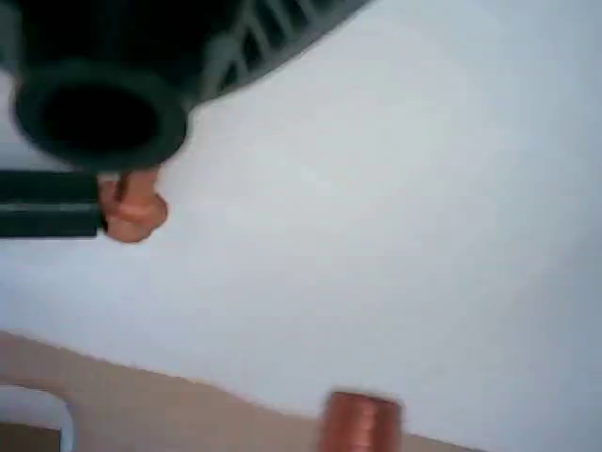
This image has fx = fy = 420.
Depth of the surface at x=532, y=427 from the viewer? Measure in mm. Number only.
182

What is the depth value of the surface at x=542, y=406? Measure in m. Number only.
0.186

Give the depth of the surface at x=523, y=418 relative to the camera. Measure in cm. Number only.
18.5

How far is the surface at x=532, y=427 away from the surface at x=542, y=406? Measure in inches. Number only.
0.4

